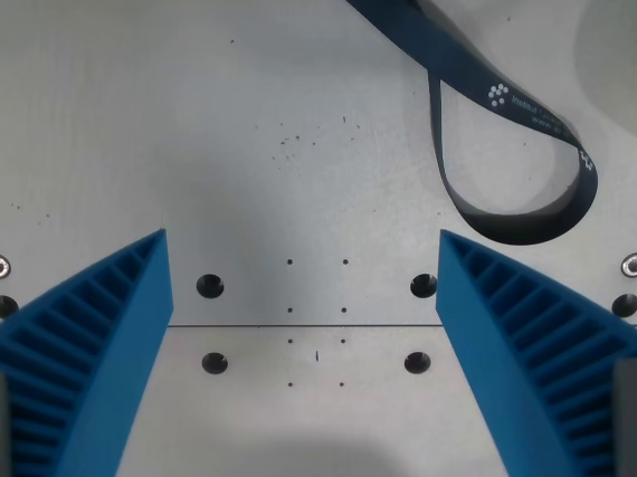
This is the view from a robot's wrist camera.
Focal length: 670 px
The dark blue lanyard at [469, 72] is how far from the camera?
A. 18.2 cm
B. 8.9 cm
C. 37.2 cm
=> C.
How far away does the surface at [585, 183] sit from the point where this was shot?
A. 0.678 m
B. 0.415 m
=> B.
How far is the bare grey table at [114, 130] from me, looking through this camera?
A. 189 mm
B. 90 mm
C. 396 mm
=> C.
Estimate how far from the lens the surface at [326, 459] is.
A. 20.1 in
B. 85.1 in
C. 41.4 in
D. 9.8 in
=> A.
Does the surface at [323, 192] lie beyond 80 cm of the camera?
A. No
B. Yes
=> A.
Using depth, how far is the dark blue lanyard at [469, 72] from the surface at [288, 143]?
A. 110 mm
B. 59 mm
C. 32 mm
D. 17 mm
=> A.
